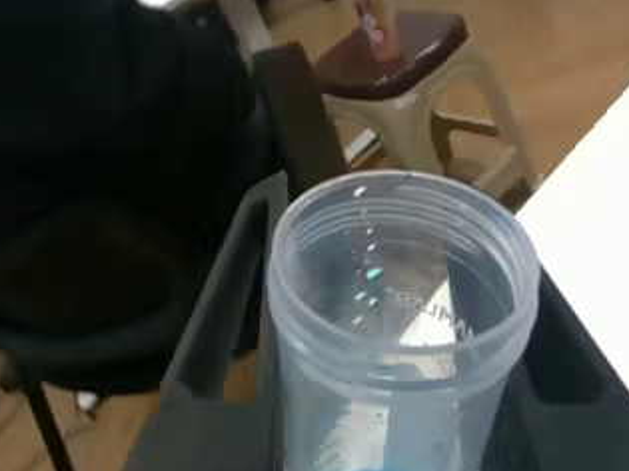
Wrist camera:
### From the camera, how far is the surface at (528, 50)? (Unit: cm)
201.7 cm

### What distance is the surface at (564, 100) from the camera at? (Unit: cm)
176.0 cm

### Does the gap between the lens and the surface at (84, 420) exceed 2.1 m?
No

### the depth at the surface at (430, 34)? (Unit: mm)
1291 mm

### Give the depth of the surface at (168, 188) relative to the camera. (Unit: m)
0.743 m

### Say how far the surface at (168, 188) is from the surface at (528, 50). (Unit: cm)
161.3 cm

